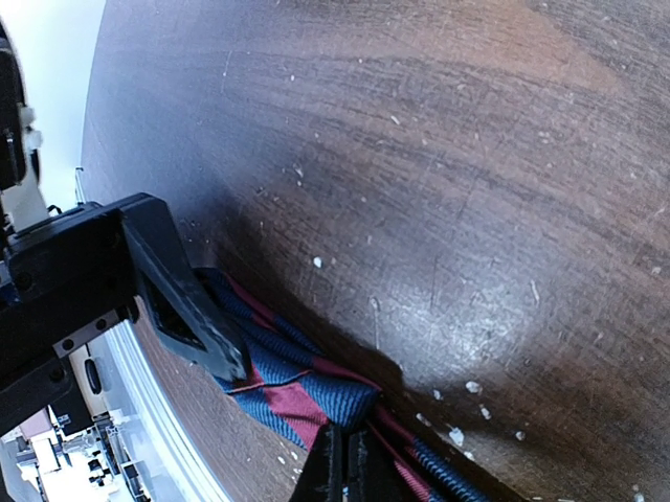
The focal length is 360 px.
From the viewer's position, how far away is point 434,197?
2.96 inches

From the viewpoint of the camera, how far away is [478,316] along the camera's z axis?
0.233ft

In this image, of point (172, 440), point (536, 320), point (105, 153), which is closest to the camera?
point (536, 320)

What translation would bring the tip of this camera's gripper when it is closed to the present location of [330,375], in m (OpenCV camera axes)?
(-0.004, -0.019, 0.004)

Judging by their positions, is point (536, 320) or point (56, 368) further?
point (56, 368)

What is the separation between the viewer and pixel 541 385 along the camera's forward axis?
62 millimetres

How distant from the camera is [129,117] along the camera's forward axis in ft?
0.77

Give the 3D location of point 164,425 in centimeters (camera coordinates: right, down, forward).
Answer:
(-15.7, 15.8, 26.5)

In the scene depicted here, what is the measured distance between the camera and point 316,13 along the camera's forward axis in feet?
0.30

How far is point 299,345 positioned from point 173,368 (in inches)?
6.14

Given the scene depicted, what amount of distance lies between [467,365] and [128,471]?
2.709 ft

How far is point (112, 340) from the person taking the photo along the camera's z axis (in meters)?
0.38

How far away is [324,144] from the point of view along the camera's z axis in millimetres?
96

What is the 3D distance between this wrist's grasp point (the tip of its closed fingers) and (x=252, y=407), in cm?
3.8

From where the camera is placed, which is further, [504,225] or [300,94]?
[300,94]

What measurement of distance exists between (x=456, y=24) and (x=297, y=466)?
15.9 cm

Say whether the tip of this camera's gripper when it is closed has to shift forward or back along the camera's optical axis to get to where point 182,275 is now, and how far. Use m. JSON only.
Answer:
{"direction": "forward", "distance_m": 0.020}

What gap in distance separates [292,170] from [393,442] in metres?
0.08

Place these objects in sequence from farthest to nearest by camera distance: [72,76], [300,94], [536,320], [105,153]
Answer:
1. [72,76]
2. [105,153]
3. [300,94]
4. [536,320]

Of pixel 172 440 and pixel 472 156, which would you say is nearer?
pixel 472 156

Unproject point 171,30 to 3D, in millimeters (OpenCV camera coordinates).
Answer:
(-102, -132, 170)

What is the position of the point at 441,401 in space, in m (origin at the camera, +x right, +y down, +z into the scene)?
(0.025, 0.037, 0.079)

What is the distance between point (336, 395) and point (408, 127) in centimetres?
6.8

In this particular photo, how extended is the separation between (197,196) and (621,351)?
163 mm

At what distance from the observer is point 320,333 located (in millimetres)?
106

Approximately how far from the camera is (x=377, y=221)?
3.42 inches

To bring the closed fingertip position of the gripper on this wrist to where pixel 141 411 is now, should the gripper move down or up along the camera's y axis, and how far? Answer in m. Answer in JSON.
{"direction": "down", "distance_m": 0.126}
